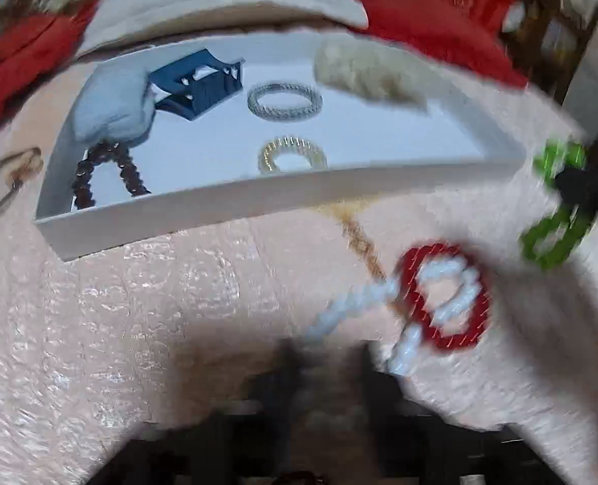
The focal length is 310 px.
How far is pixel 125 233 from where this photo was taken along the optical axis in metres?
0.139

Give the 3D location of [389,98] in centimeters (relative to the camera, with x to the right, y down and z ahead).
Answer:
(7.7, -13.0, 25.0)

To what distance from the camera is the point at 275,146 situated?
19.5cm

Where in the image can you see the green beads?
(554, 243)

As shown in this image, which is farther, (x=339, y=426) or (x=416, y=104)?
(x=416, y=104)

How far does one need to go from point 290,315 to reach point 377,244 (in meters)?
0.064

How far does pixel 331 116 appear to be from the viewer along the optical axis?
23.4 cm

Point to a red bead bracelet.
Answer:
[446, 300]

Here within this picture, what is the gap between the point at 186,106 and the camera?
205mm

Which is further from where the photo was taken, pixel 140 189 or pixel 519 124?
pixel 519 124

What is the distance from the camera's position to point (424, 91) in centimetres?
24.6

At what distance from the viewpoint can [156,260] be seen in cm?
14.4

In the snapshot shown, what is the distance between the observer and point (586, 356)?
13.6cm

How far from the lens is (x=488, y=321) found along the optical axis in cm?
14.5

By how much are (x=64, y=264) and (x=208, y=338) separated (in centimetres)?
9.5

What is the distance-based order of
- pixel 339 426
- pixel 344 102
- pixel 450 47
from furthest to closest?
1. pixel 450 47
2. pixel 344 102
3. pixel 339 426

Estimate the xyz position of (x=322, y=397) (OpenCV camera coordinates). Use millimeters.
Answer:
(9, 63, 116)

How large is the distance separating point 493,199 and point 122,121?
0.272 meters

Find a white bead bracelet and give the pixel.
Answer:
[356, 306]

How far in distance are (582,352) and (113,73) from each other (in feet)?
1.319
